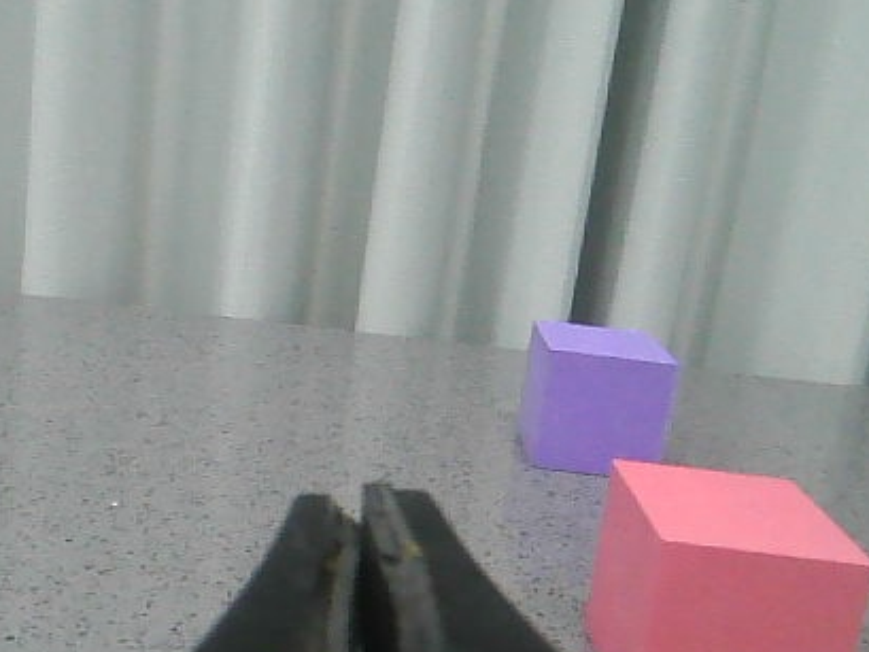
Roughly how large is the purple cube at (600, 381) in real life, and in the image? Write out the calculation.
Physical size ≈ 7.5 cm
Edge pixels: (589, 473), (607, 327)
Apparent size = √((607 - 589)² + (473 - 327)²) = 147 px
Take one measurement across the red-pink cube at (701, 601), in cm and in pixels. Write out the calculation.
Physical size ≈ 8.1 cm
Edge pixels: (593, 581), (858, 630)
Apparent size = √((858 - 593)² + (630 - 581)²) = 269 px
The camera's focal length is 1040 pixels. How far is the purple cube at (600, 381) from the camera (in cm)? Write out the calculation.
Depth = focal length × physical size / apparent size = 1040 × 7.5 / 147 = 53.1 cm
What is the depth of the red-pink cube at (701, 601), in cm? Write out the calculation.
Depth = focal length × physical size / apparent size = 1040 × 8.1 / 269 = 31.3 cm
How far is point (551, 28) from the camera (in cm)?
68.9
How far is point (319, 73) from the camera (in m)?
0.705
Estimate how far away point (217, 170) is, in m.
0.715
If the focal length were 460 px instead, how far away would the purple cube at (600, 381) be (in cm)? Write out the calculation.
Depth = focal length × physical size / apparent size = 460 × 7.5 / 147 = 23.5 cm
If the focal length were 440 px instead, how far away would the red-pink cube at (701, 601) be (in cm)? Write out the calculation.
Depth = focal length × physical size / apparent size = 440 × 8.1 / 269 = 13.2 cm
